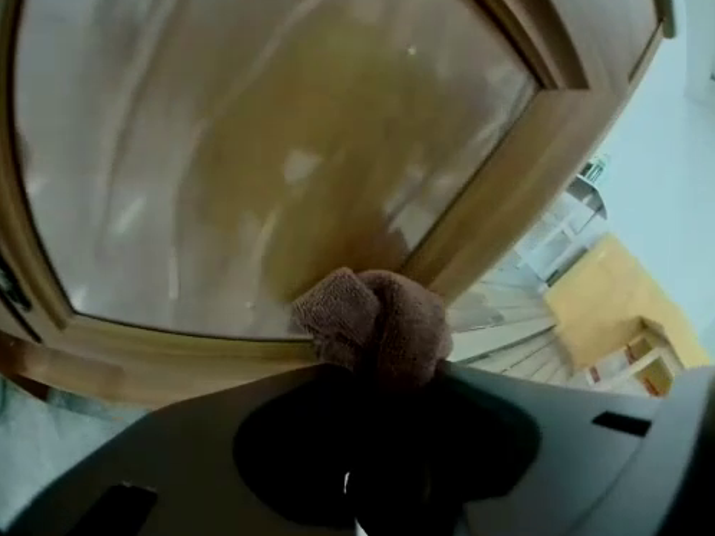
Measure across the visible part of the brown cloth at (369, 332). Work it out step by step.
Physical size ≈ 4.3 cm
Opposite edges: (353, 369), (395, 275)
Apparent size = sqrt((395 - 353)^2 + (369 - 275)^2) = 103 px
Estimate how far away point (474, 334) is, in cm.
72.1
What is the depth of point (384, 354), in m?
0.081
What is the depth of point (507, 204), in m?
0.089
